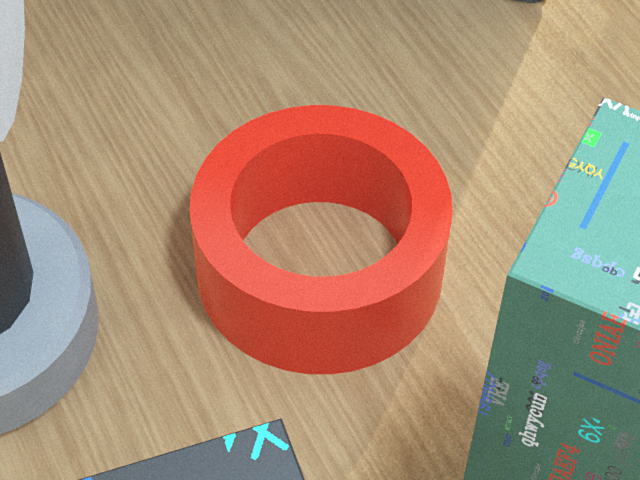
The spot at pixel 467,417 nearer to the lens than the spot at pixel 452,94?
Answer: Yes
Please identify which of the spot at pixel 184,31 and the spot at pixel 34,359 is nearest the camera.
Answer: Should be the spot at pixel 34,359.
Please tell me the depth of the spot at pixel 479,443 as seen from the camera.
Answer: Roughly 40.9 cm from the viewpoint.
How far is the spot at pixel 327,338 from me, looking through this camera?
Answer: I'd estimate 54.2 cm.
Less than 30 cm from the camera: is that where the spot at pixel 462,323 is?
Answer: No
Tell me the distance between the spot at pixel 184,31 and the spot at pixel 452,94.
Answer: Just about 14.1 cm.
